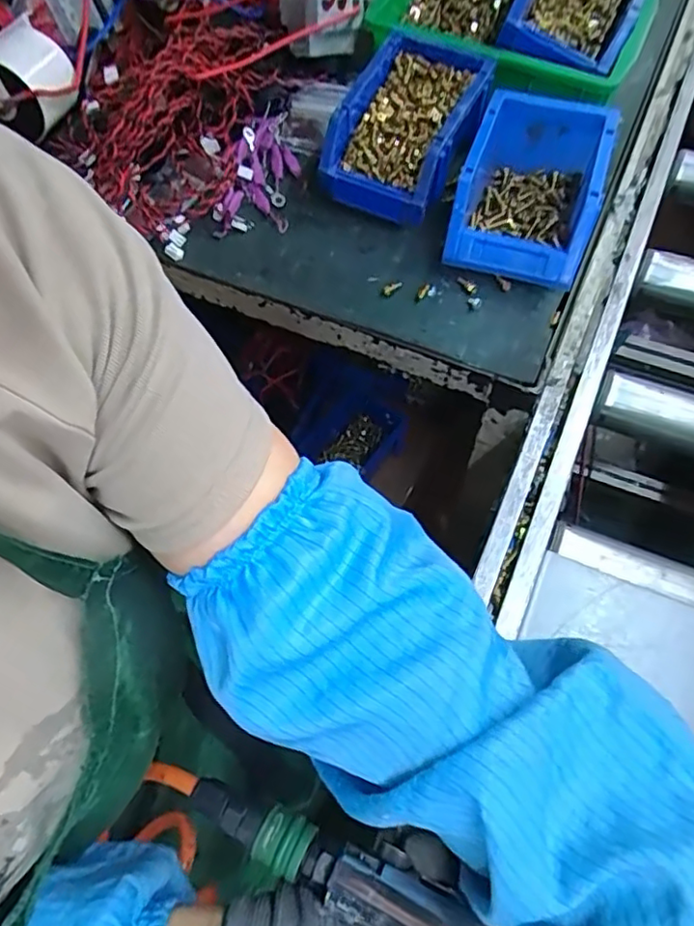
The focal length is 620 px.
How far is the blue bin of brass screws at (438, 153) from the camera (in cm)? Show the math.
Opposite edges: (439, 45), (366, 213)
Actual size ≈ 16.8 cm
Size in pixels = sqrt((439 - 366)^2 + (213 - 45)^2) = 183 px
Distance = focal length * actual size / size in pixels = 620 * 16.8 / 183 = 56.9 cm
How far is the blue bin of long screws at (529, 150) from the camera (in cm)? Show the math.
Opposite edges: (552, 98), (509, 279)
Actual size ≈ 15.7 cm
Size in pixels = sqrt((552 - 509)^2 + (279 - 98)^2) = 186 px
Distance = focal length * actual size / size in pixels = 620 * 15.7 / 186 = 52.3 cm
